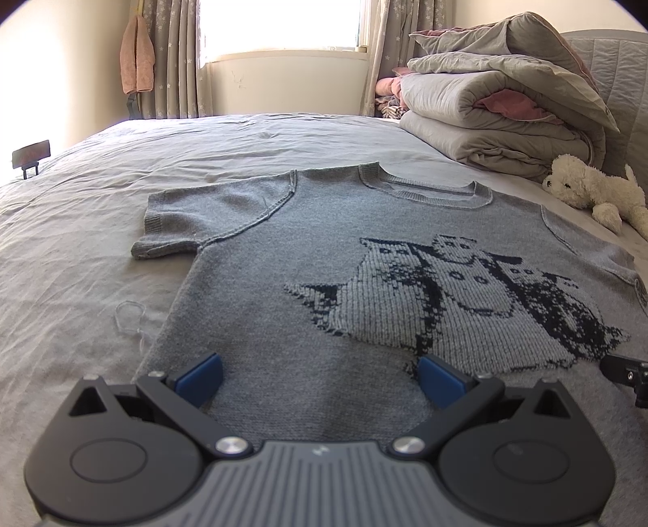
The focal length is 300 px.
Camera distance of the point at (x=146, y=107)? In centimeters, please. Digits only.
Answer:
194.2
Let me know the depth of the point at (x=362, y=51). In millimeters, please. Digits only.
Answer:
1883
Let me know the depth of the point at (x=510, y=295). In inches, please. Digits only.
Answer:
7.8
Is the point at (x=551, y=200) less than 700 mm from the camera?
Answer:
yes
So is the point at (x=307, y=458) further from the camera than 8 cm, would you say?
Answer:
no
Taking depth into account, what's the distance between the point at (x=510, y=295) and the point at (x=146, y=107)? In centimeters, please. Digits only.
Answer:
283.5
